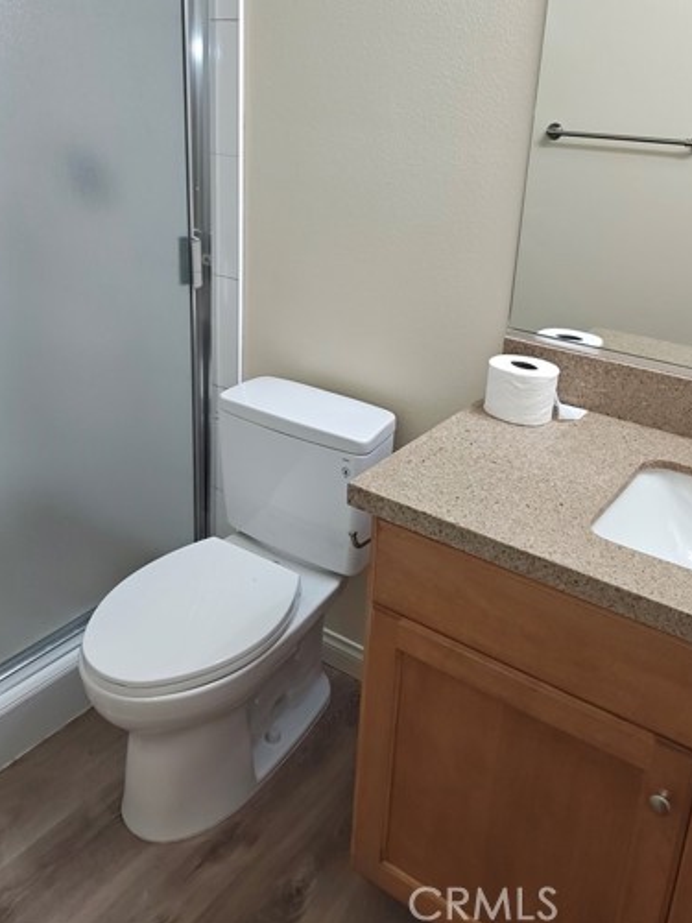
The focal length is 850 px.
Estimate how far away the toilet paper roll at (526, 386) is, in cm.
159.4
